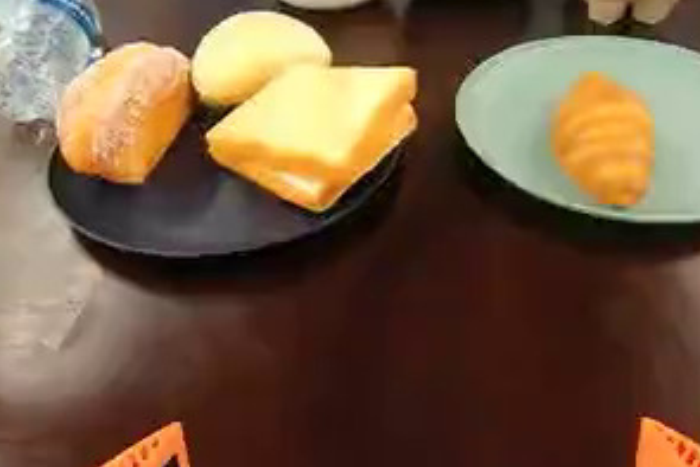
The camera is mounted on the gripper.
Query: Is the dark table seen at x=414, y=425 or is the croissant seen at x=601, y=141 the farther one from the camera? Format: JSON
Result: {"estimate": "croissant"}
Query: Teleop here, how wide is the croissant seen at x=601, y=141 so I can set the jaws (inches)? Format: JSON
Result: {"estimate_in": 2.7}
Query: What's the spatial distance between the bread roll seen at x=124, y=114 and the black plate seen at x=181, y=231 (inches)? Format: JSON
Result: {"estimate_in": 3.6}
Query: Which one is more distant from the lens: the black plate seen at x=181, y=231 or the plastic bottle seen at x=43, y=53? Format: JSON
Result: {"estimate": "plastic bottle"}
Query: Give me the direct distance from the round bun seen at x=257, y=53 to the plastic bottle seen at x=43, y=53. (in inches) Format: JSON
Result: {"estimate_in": 6.5}
